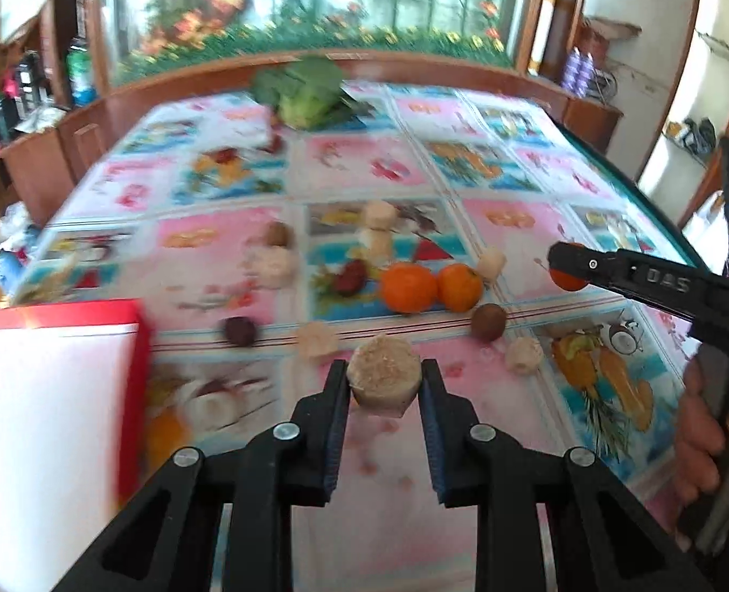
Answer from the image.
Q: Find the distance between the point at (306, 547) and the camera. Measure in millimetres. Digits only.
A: 117
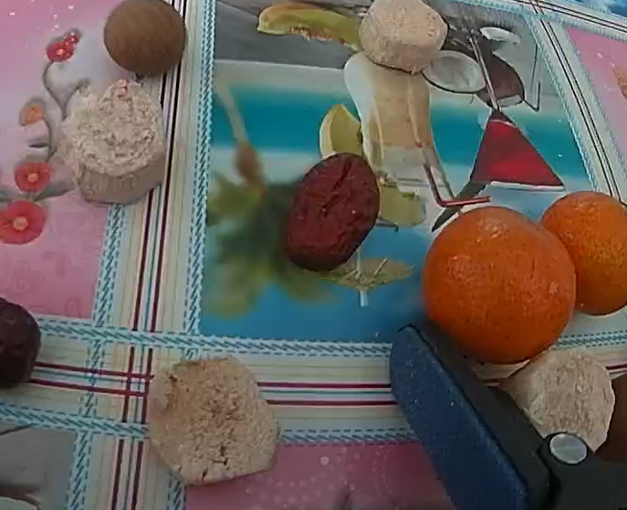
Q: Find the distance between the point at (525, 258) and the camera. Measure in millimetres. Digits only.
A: 110
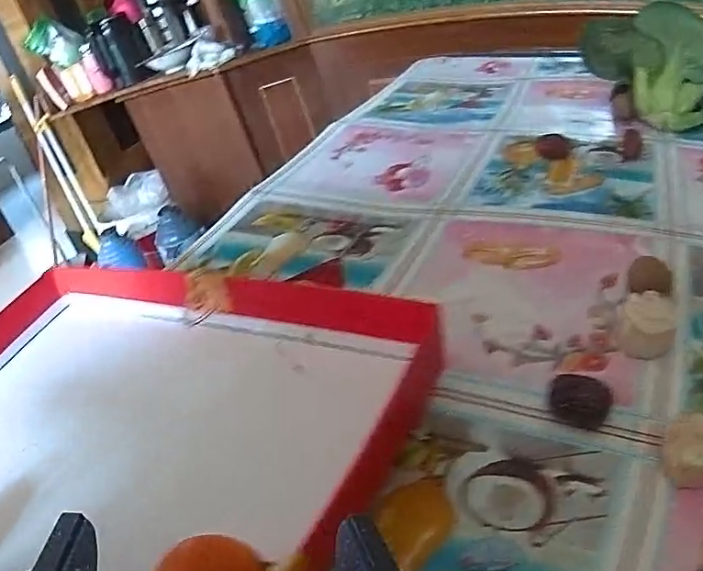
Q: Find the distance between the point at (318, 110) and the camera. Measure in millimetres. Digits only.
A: 1516
